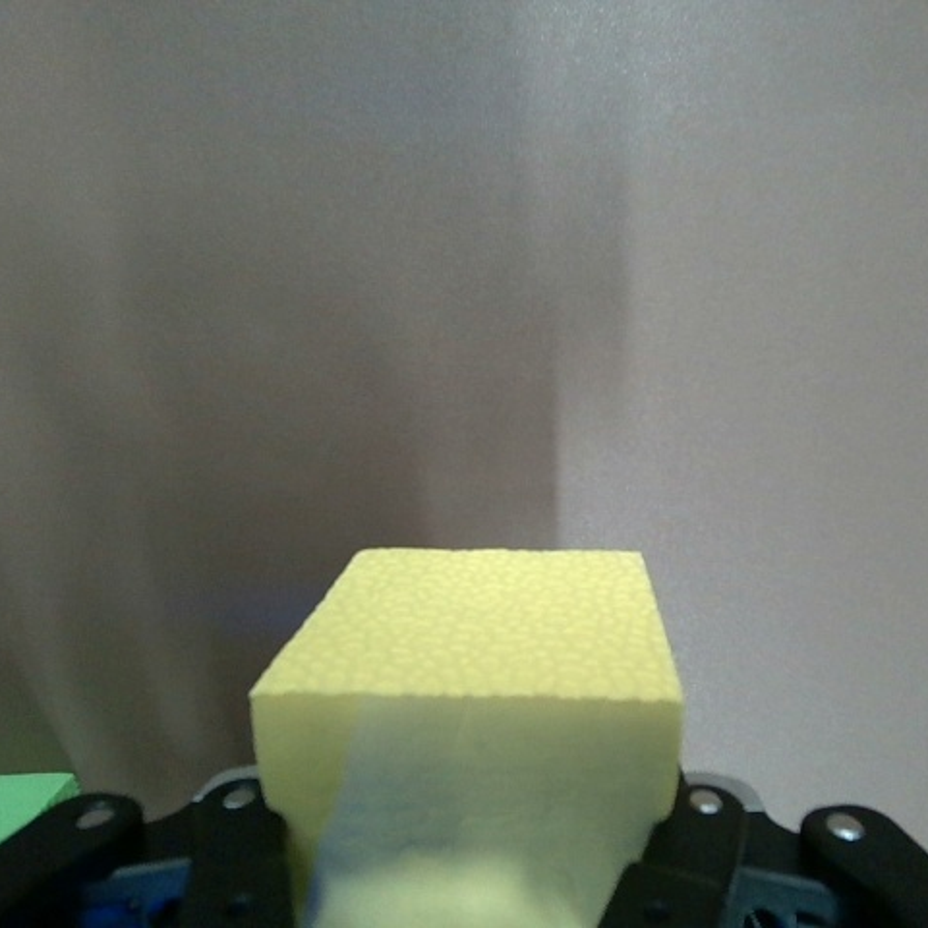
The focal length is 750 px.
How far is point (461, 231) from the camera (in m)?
0.22
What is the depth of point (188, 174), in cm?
21.2
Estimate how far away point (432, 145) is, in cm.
21.2
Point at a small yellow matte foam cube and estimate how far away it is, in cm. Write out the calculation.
Pixel: (468, 716)
Opposite edges: (256, 738), (679, 738)
Apparent span = 679 - 256 = 423 px
Real span ≈ 5.9 cm
Depth = focal length · real span / apparent span = 750 · 5.9 / 423 = 10.5 cm
